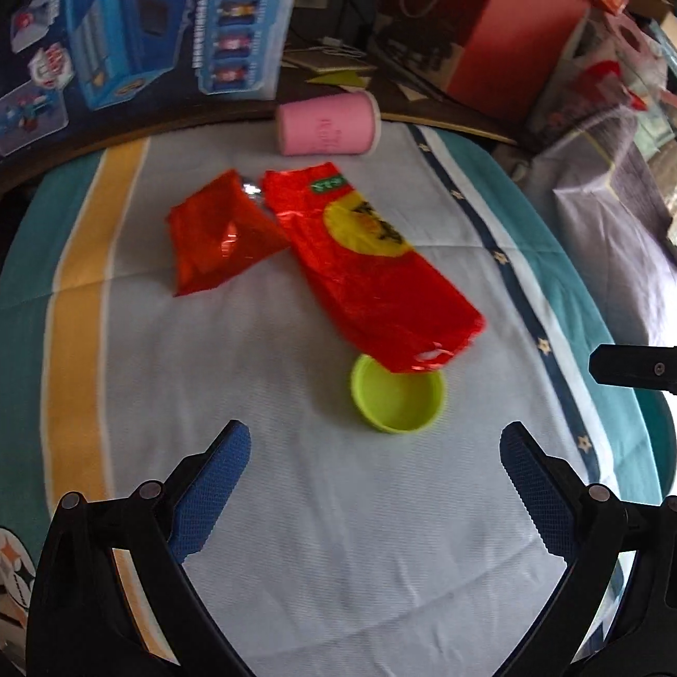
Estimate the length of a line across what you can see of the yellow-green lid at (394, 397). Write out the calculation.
Real span ≈ 5.6 cm
Edges: (349, 388), (443, 408)
Span in the image = √((443 − 349)² + (408 − 388)²) = 96 px
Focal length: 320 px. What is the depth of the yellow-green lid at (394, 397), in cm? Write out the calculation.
Distance = focal length × real span ÷ span in the image = 320 × 5.6 ÷ 96 = 18.7 cm
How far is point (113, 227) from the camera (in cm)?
18.0
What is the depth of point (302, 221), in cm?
21.4
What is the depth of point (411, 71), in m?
0.419
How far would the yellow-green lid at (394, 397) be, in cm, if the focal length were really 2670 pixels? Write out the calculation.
Distance = focal length × real span ÷ span in the image = 2670 × 5.6 ÷ 96 = 155.7 cm
